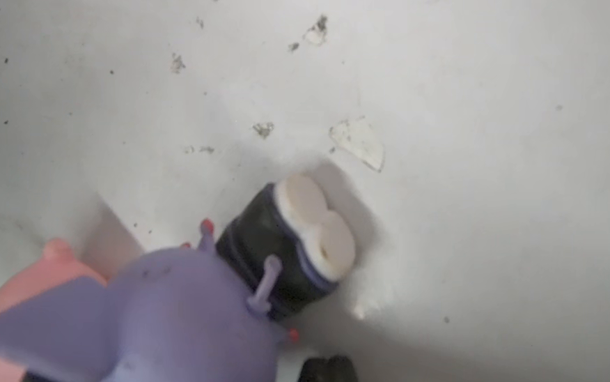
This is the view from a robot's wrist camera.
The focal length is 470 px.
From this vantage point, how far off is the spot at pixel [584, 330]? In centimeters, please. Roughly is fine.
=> 8 cm
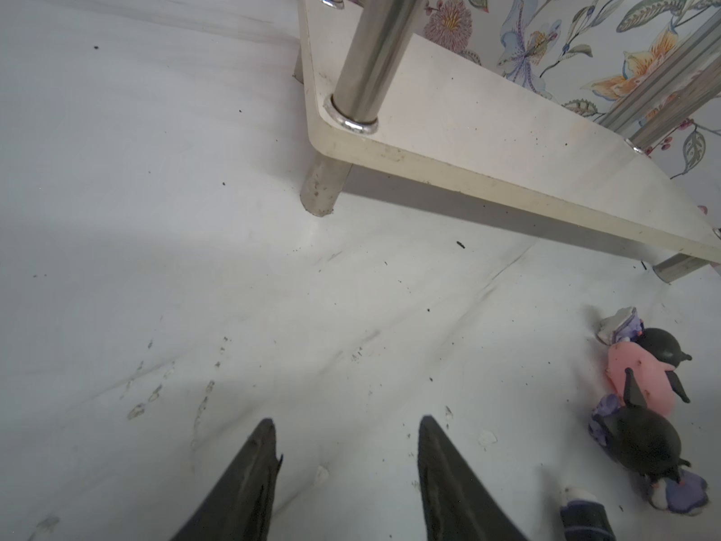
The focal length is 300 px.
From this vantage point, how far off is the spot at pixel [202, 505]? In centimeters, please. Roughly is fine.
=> 6 cm
